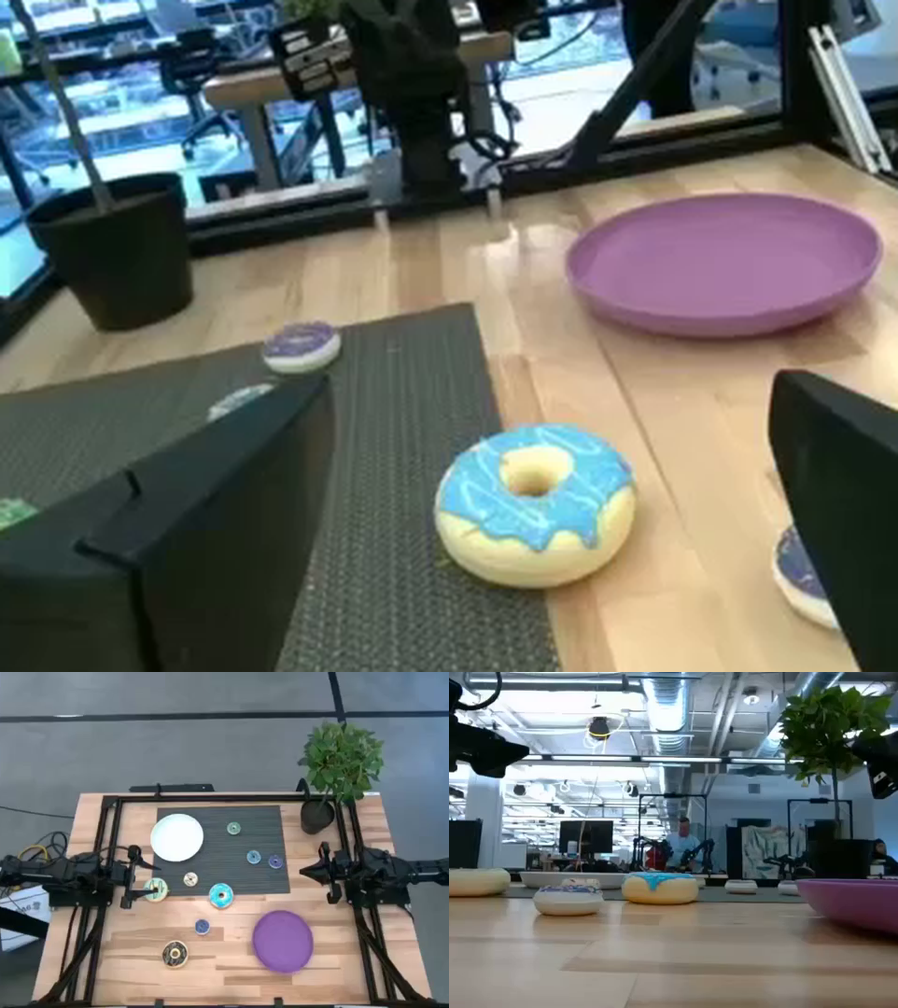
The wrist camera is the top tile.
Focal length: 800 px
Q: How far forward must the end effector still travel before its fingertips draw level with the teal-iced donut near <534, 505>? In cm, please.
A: 16.1 cm ahead.
